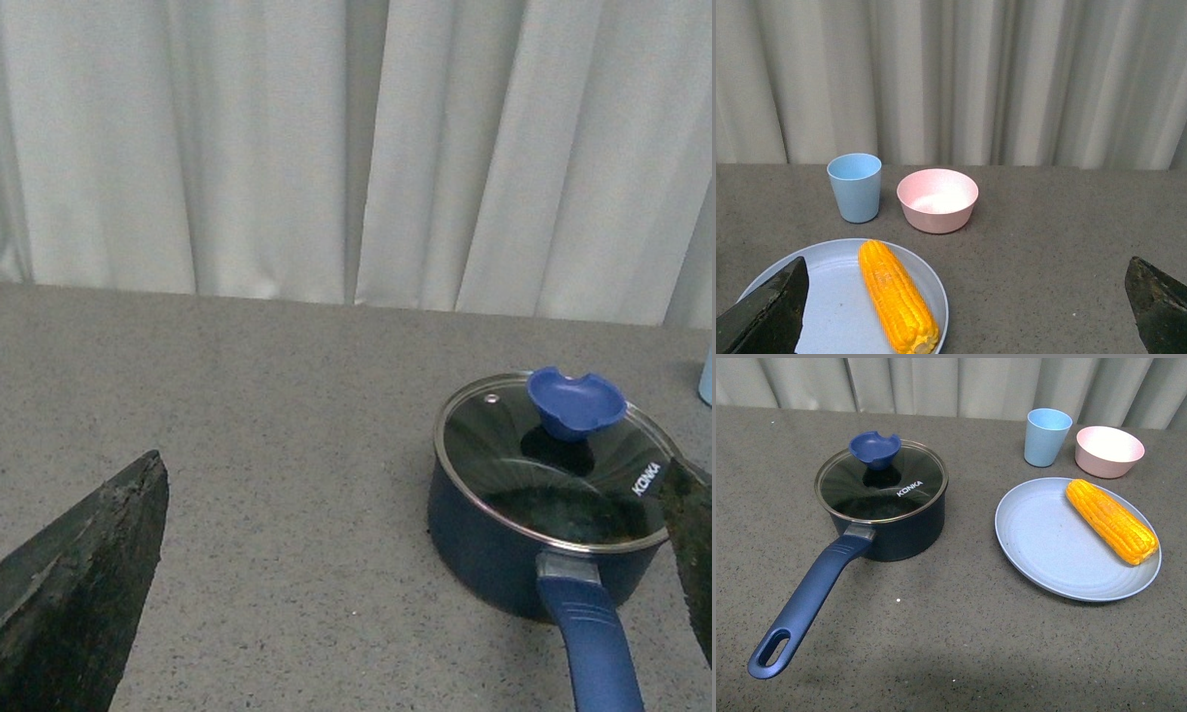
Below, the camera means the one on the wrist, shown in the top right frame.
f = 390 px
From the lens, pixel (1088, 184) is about 690 mm away.
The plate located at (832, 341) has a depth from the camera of 389 mm.
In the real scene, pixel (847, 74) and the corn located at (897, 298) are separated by 407 mm, point to point.
